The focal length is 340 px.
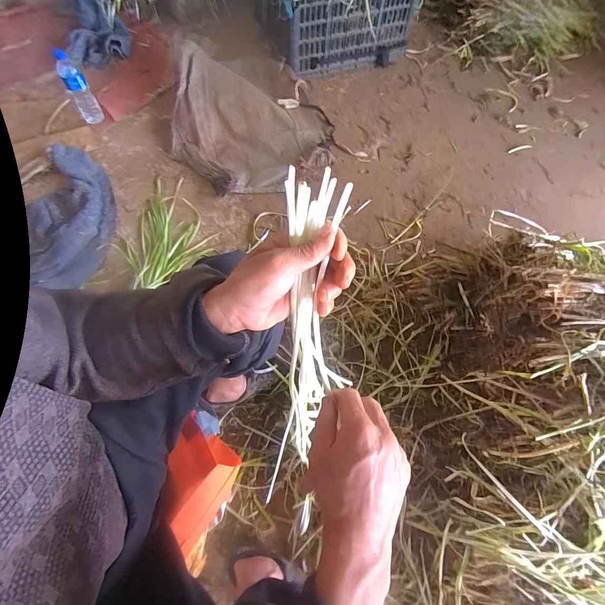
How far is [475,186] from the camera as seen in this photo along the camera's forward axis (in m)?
1.08

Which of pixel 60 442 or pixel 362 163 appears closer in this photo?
pixel 60 442

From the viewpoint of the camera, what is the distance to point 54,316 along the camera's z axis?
1.064 ft

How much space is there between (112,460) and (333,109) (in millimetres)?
1276

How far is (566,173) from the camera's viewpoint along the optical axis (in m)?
1.07

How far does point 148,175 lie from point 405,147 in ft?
2.78

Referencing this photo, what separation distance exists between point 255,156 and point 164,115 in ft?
1.31

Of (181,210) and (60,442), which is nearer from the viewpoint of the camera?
(60,442)

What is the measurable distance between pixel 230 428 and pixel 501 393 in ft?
1.79

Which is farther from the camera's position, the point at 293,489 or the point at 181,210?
the point at 181,210

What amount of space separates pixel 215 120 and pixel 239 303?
42.31 inches

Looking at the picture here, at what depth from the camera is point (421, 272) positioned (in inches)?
34.74

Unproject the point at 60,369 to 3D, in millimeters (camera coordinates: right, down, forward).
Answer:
(-229, 64, 318)

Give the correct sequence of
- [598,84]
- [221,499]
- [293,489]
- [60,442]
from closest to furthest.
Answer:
[60,442] < [221,499] < [293,489] < [598,84]

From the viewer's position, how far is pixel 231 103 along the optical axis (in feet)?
3.70

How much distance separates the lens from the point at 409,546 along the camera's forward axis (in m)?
0.64

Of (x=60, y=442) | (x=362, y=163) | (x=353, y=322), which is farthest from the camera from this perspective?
(x=362, y=163)

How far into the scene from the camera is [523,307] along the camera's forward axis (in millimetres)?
640

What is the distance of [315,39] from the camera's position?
1156mm

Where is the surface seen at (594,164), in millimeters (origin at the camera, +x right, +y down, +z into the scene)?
(980, -464, 1124)

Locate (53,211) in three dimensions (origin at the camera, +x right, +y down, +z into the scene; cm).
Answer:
(-73.1, -26.9, 98.5)

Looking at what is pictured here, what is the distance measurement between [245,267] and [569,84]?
5.912ft

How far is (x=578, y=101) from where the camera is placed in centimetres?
130.4
